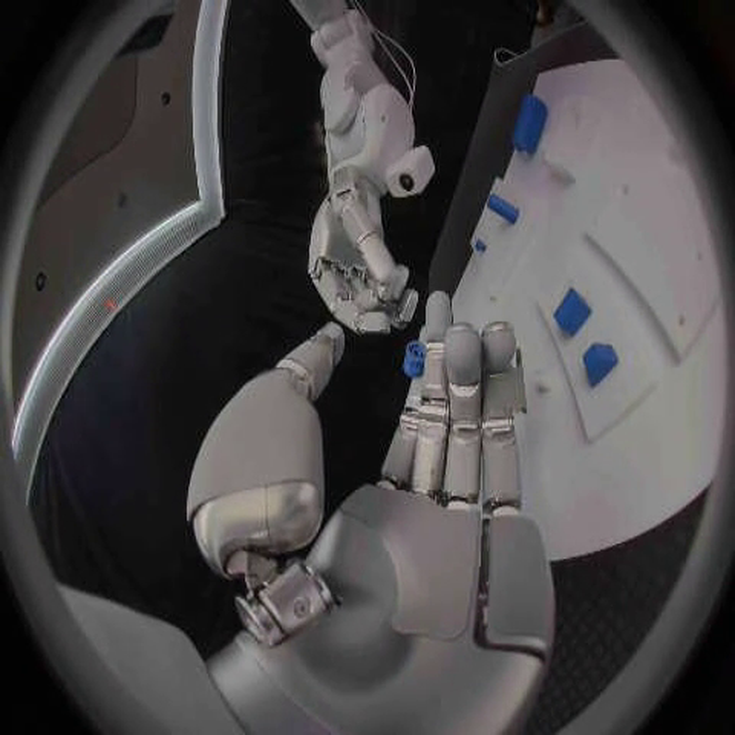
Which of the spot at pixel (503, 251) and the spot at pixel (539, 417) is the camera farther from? The farther one is the spot at pixel (503, 251).
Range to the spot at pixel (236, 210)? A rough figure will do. About 57 inches from the camera.
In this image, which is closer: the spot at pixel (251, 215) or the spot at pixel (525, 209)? The spot at pixel (525, 209).
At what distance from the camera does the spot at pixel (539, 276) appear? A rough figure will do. I'd estimate 6 inches.
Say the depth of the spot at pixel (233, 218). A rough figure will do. It's 59 inches away.
